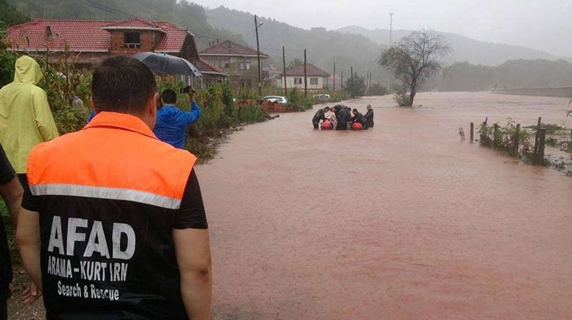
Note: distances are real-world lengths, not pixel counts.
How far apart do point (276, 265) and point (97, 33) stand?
124ft

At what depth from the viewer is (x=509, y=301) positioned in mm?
4562

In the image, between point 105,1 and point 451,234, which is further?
point 105,1

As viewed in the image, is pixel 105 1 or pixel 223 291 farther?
pixel 105 1

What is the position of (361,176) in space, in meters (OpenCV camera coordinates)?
(1.61, 0.34, 10.98)

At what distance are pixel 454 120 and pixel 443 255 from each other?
24821mm

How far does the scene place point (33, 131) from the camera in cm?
395

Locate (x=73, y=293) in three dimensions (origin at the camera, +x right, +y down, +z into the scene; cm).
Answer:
(-69, 43, 166)

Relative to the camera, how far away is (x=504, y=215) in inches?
300

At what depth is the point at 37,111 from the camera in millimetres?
3910

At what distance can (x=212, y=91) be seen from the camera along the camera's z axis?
19.8m

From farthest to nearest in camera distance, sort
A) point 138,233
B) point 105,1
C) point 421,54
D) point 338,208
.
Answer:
point 105,1 > point 421,54 > point 338,208 > point 138,233

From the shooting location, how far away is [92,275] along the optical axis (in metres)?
1.63

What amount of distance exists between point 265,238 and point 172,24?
121ft

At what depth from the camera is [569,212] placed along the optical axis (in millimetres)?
7977

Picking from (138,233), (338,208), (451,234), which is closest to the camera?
(138,233)

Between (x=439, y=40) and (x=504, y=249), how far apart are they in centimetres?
4837

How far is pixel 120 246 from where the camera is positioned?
161 centimetres

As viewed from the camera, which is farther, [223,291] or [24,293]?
[223,291]

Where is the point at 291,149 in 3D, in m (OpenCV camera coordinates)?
(0.15, -0.31, 15.28)

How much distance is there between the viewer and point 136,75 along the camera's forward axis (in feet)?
5.80

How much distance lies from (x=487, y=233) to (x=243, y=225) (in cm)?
322

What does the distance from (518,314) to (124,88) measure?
3.94m
